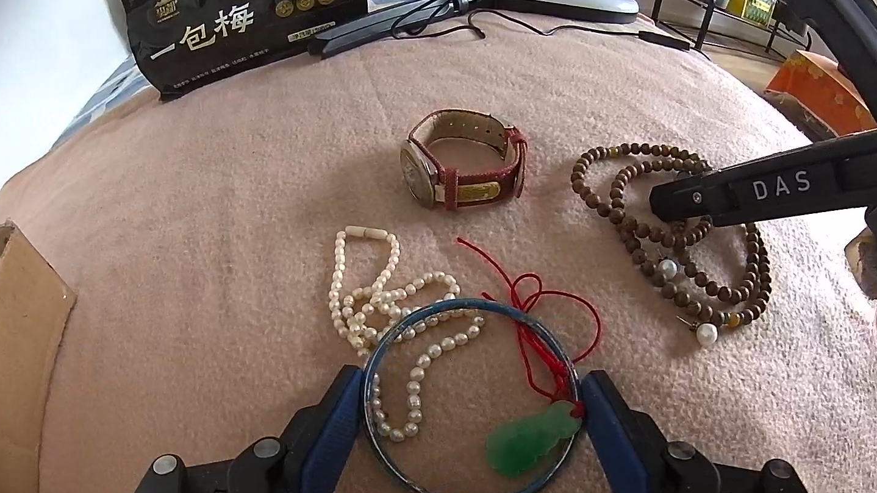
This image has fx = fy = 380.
The watch has a depth from the camera of 153 millimeters.
Edge to edge, the watch spans 56 millimeters.
Looking at the pink blanket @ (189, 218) and the green pendant, what sits nearer the lens is the green pendant.
